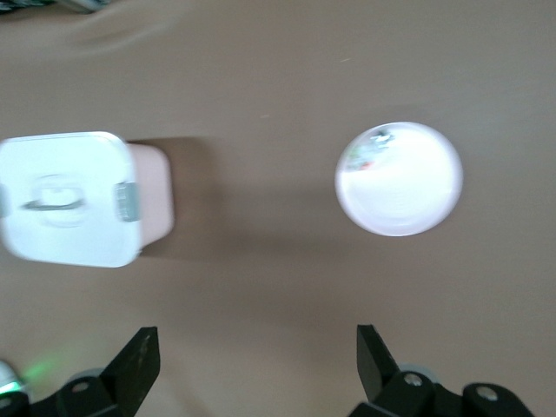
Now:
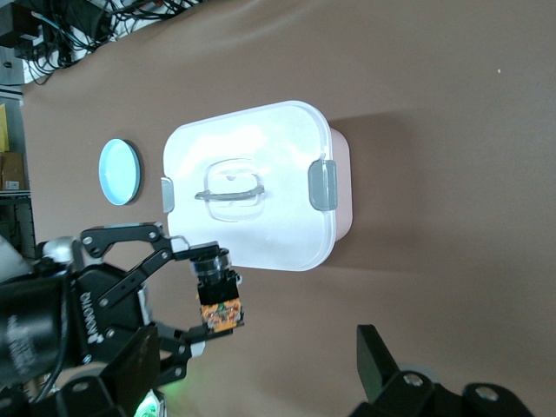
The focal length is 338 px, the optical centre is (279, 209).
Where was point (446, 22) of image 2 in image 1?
[232, 72]
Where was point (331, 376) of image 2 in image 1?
[166, 344]
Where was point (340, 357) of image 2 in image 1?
[172, 328]
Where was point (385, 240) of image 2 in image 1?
[198, 236]
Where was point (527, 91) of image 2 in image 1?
[281, 133]
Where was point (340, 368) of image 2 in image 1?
[172, 337]
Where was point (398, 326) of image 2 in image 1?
[210, 301]
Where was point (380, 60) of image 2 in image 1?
[189, 93]
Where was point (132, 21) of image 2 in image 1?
out of view
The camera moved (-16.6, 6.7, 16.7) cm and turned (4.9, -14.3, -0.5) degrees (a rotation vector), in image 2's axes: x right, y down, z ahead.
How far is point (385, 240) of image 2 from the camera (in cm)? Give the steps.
Match in image 1: (198, 236)
Lens distortion: small
Corrected for the turn = (198, 236) rotated by (-4.9, 14.3, 0.5) degrees = (283, 264)
Shift in x = 283 - 385 = -102 px
Pixels from centre = 283 - 279 = 4 px
Depth = (focal length * move right - pixels from centre * move ahead) / shift = (338 * (-16.6) - 4 * 16.7) / (-102) = (-5610.8 - 66.8) / (-102) = -5677.6 / (-102) = 55.7 cm
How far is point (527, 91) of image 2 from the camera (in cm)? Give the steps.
Match in image 1: (281, 133)
Lens distortion: small
Corrected for the turn = (281, 133) rotated by (-4.9, 14.3, 0.5) degrees = (367, 161)
Shift in x = 367 - 527 = -160 px
Pixels from centre = 367 - 279 = 88 px
Depth = (focal length * move right - pixels from centre * move ahead) / shift = (338 * (-16.6) - 88 * 16.7) / (-160) = (-5610.8 - 1469.6) / (-160) = -7080.4 / (-160) = 44.3 cm
